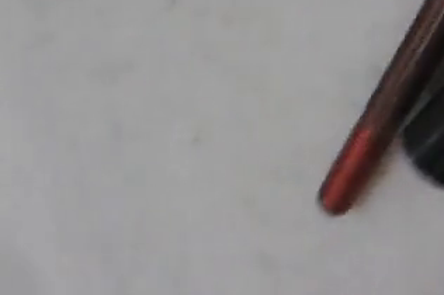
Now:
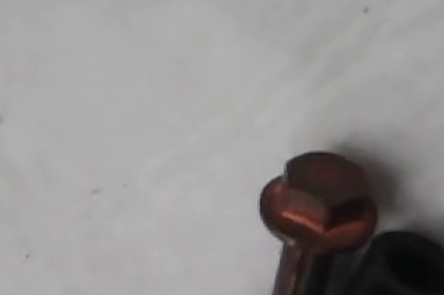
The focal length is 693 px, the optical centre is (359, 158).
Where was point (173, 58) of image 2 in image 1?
out of view
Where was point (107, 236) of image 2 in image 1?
[220, 44]
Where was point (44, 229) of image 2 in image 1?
[164, 30]
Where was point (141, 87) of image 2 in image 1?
out of view
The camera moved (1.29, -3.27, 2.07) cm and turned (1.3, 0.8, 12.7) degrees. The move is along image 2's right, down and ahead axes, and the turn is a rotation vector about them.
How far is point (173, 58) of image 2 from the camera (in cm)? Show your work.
In image 1: out of view, so can't triangulate
Depth ≈ 12.8 cm
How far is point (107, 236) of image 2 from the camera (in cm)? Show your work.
In image 1: (220, 44)
Lens distortion: small
Without the rotation = (220, 44) rotated by (-1.3, -0.8, -12.7) degrees = (190, 94)
Parallax in y = 94 − 236 = -142 px
Pixels from centre = 94 − 158 = -64 px
Depth = (focal length × move down − pixels from centre × move ahead) / parallax = (693 × (-3.27) − (-64) × 2.07) / (-142) = (-2266.11 − (-132.48)) / (-142) = -2133.63 / (-142) = 15.0 cm
